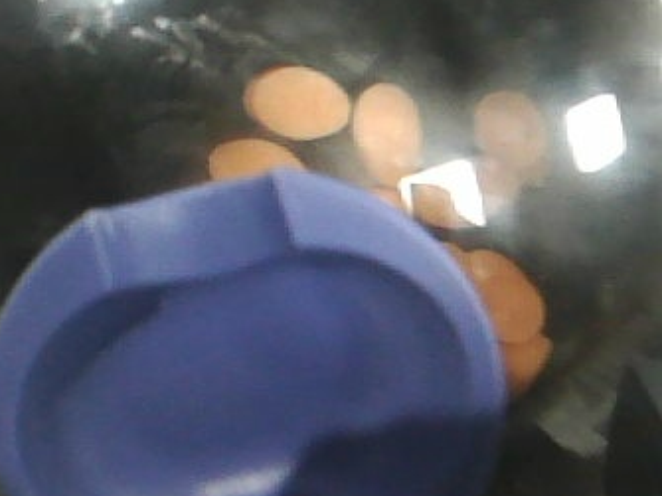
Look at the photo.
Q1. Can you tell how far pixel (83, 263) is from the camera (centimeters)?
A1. 10.9 cm

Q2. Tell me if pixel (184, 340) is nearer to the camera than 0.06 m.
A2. nope

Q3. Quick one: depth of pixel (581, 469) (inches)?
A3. 6.6 in

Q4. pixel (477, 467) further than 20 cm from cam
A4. nope

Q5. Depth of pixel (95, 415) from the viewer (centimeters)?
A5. 11.6 cm

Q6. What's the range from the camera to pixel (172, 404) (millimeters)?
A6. 117 mm

